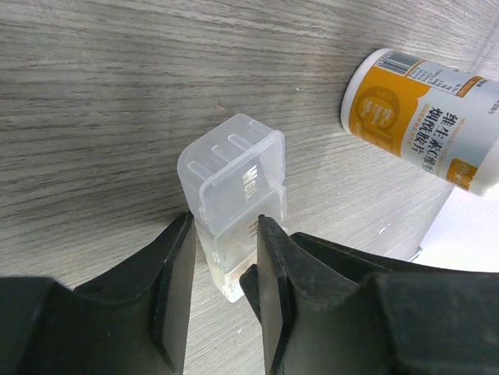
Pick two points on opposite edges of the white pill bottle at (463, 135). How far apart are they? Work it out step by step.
Physical size ≈ 4.9 cm
Edge pixels: (452, 184), (477, 76)
Size in pixels = sqrt((477 - 452)^2 + (184 - 76)^2) = 111 px
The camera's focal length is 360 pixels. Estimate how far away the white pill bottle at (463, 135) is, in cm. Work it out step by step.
Depth = focal length * physical size / size in pixels = 360 * 4.9 / 111 = 15.9 cm
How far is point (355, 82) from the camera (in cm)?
18.4
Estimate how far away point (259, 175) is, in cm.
13.1
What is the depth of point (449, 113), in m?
0.155
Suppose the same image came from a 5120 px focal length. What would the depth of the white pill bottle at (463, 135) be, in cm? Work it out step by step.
Depth = focal length * physical size / size in pixels = 5120 * 4.9 / 111 = 226.0 cm
